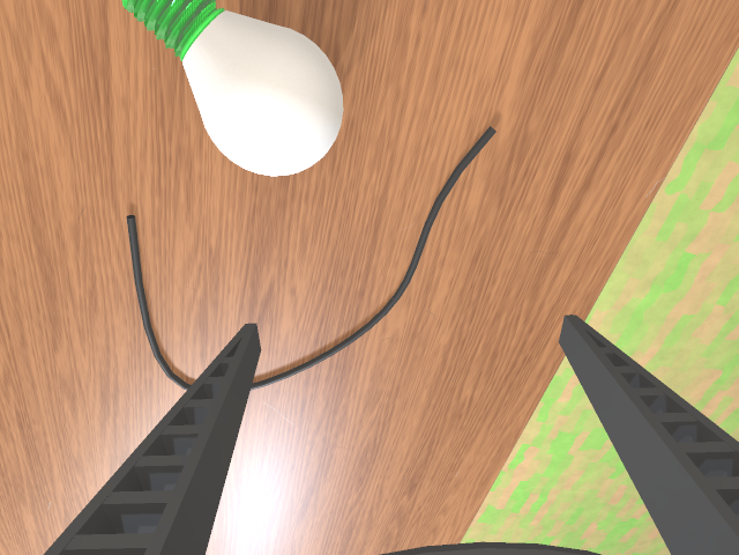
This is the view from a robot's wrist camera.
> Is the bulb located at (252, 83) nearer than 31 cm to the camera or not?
yes
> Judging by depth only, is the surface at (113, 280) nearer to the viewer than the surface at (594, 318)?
yes
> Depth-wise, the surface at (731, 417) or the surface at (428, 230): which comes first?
the surface at (428, 230)
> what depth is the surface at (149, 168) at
23.0 cm
